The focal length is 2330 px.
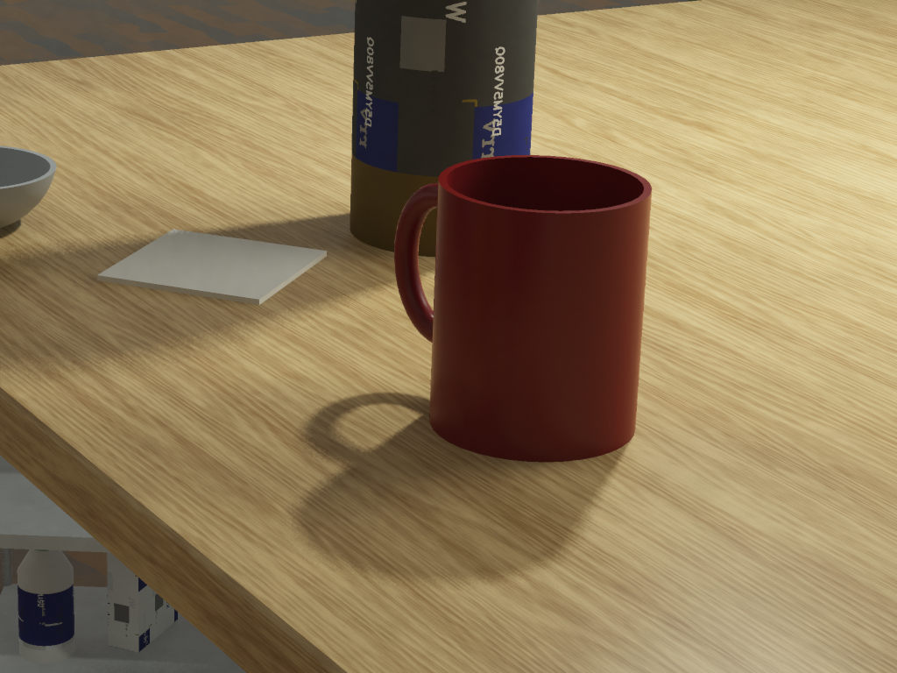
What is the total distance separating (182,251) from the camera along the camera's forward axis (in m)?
1.104

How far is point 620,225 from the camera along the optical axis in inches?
33.84

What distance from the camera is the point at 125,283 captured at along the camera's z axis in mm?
1060

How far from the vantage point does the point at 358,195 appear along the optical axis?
1.134 m

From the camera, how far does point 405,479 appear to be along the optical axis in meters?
0.859

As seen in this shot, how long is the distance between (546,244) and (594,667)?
0.187m

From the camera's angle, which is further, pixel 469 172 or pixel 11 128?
pixel 11 128

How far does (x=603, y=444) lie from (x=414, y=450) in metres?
0.072

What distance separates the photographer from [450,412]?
0.890 m

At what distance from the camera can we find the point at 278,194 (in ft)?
3.974

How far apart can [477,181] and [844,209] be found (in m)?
0.367

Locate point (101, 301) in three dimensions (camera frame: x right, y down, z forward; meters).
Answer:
(-0.155, -0.015, 1.037)

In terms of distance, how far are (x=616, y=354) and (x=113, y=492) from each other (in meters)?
0.195

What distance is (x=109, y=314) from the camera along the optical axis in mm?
1022

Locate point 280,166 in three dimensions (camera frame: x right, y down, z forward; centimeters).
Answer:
(-9.1, -9.2, 126.2)

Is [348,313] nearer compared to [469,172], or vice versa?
[469,172]

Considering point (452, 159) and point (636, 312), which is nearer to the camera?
point (636, 312)
